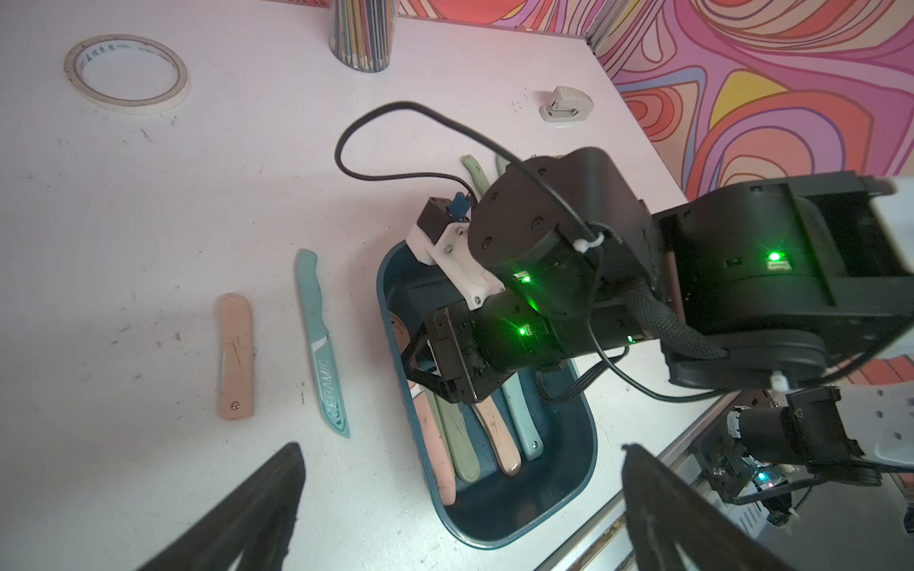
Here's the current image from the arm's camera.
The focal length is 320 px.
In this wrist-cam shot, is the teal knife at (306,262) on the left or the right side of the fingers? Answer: Left
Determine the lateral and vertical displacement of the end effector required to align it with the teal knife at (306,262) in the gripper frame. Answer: Left 14.9 centimetres / down 3.9 centimetres
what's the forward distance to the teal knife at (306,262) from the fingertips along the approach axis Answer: 22.5 centimetres
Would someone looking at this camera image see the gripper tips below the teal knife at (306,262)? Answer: Yes
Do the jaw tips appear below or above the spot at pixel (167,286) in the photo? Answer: Below
